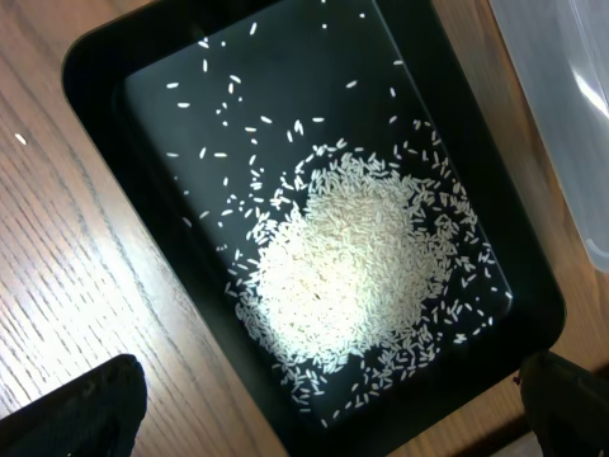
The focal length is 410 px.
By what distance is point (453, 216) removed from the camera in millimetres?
265

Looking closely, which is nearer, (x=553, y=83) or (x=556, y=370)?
(x=556, y=370)

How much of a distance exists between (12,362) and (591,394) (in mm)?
285

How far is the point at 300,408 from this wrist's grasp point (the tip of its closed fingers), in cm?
18.9

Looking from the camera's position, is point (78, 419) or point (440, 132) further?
point (440, 132)

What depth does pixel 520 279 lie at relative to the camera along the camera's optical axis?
0.870ft

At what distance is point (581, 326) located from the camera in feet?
0.951

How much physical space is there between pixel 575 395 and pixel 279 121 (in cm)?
20.8

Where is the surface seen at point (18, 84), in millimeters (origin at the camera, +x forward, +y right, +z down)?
(231, -154, -78)

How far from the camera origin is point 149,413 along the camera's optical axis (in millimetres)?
258

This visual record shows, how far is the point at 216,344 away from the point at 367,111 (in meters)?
0.172

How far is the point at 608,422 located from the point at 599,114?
0.207m

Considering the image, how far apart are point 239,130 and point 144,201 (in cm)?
6.7

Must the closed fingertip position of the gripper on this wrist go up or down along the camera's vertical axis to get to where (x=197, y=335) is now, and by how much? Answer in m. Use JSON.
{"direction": "down", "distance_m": 0.032}

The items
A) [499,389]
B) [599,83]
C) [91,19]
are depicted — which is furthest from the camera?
[499,389]

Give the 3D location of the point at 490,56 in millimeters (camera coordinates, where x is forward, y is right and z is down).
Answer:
(262, 122, -113)

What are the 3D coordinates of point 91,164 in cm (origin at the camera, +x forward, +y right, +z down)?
(23.9, -11.9, -3.6)

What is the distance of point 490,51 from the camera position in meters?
0.261

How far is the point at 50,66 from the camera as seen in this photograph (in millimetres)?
232

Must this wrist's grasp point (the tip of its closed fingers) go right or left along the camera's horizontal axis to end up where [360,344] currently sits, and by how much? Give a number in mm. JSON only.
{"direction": "right", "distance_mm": 32}

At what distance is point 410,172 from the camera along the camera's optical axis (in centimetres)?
25.9

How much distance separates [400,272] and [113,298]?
0.175 metres

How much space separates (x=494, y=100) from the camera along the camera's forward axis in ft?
0.869

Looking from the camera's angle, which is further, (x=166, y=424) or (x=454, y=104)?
(x=166, y=424)

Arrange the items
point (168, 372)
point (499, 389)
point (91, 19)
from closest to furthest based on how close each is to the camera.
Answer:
point (91, 19)
point (168, 372)
point (499, 389)

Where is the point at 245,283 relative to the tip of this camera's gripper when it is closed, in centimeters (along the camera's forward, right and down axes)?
(15.8, -4.1, 0.0)

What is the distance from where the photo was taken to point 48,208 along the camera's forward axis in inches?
9.41
